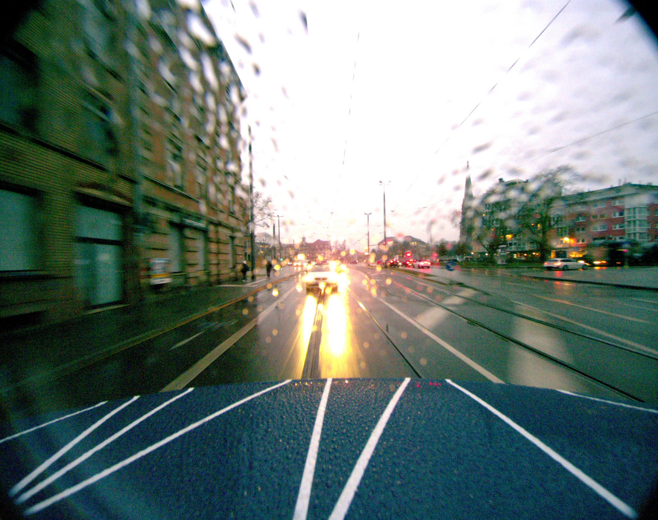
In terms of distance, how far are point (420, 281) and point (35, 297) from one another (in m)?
17.4

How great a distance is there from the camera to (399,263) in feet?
144

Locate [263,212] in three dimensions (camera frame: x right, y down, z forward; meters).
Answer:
(-7.55, -5.64, 26.08)

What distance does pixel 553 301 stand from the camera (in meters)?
8.52

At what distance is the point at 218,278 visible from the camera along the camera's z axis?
14.7m

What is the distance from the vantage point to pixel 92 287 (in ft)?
23.4

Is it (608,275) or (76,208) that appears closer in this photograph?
(76,208)

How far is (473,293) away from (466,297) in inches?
54.4

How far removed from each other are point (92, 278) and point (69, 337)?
268 centimetres

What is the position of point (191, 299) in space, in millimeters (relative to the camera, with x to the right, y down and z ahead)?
(-6037, 1610, 10027)

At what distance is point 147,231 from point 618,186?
298 ft

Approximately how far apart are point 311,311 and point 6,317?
22.9ft

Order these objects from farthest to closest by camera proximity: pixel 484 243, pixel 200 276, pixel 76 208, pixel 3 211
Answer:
pixel 484 243
pixel 200 276
pixel 76 208
pixel 3 211

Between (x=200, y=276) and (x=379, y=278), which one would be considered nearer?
(x=200, y=276)

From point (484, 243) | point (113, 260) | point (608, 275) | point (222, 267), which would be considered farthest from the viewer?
point (484, 243)

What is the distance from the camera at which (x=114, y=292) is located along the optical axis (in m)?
7.91

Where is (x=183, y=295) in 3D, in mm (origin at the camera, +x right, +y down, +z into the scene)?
(-7012, 1591, 11030)

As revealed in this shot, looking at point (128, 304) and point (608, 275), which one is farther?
point (608, 275)

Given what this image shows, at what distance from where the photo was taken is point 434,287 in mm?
12535

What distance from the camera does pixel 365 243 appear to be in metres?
65.0

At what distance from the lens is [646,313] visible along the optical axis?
260 inches

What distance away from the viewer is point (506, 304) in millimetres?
8020

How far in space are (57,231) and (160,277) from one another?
3515 mm
